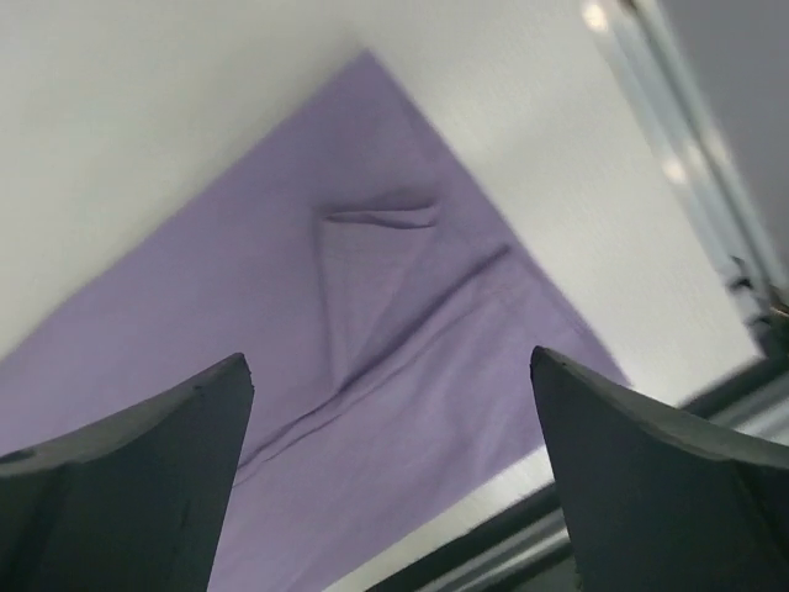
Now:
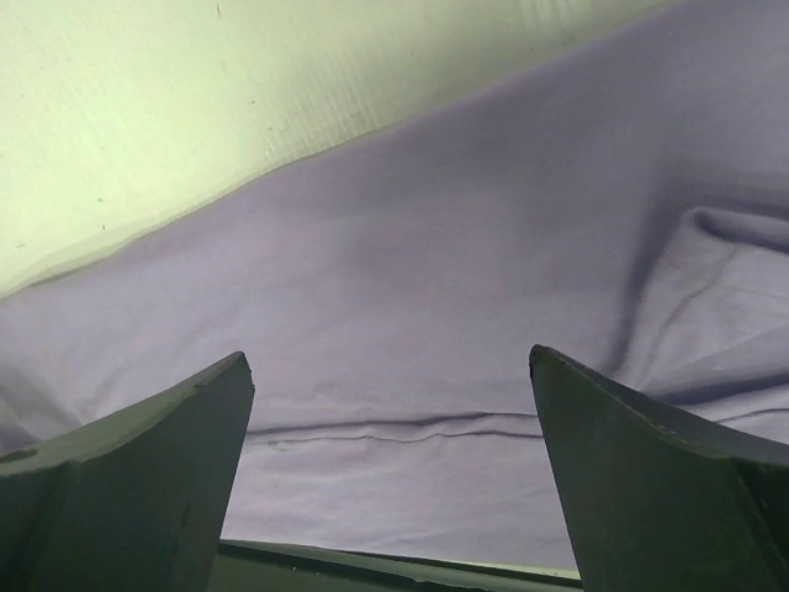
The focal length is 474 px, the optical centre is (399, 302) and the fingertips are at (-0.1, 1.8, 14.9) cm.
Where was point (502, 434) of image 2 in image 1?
[309, 434]
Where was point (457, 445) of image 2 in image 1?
[283, 463]
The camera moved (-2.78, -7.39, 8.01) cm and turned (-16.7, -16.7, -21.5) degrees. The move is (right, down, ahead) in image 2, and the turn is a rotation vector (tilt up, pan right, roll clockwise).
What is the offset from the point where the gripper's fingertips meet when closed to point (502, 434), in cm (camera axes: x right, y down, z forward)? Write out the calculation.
Match in image 1: (309, 434)
Lens distortion: small
Corrected for the turn = (309, 434) rotated by (16.7, 16.7, 21.5) degrees = (432, 279)
Parallax in y = 279 − 434 = -155 px
Pixels from centre = 279 − 302 = -23 px
Depth = (focal length × move down − pixels from centre × move ahead) ÷ parallax = (474 × (-7.39) − (-23) × 8.01) ÷ (-155) = (-3502.86 − (-184.23)) ÷ (-155) = -3318.63 ÷ (-155) = 21.4 cm
Right of the camera = (x − centre x) × depth ÷ focal length = (502 − 399) × 21.4 ÷ 474 = 4.7 cm
Down from the camera = (y − centre y) × depth ÷ focal length = (434 − 302) × 21.4 ÷ 474 = 6.0 cm
Offset = (right, down, depth) − fingertips = (4.7, 6.0, 21.4) − (-0.1, 1.8, 14.9) = (4.8, 4.2, 6.5) cm
Would the fingertips close on that exact spot? no
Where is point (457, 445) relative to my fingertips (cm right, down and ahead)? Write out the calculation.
Match in image 1: (283, 463)
Lens distortion: small
Corrected for the turn = (283, 463) rotated by (16.7, 16.7, 21.5) degrees = (401, 294)
Parallax in y = 294 − 445 = -151 px
Pixels from centre = 294 − 302 = -8 px
Depth = (focal length × move down − pixels from centre × move ahead) ÷ parallax = (474 × (-7.39) − (-8) × 8.01) ÷ (-151) = (-3502.86 − (-64.08)) ÷ (-151) = -3438.78 ÷ (-151) = 22.8 cm
Right of the camera = (x − centre x) × depth ÷ focal length = (457 − 399) × 22.8 ÷ 474 = 2.8 cm
Down from the camera = (y − centre y) × depth ÷ focal length = (445 − 302) × 22.8 ÷ 474 = 6.9 cm
Offset = (right, down, depth) − fingertips = (2.8, 6.9, 22.8) − (-0.1, 1.8, 14.9) = (2.9, 5.1, 7.9) cm
Would the fingertips close on that exact spot? no
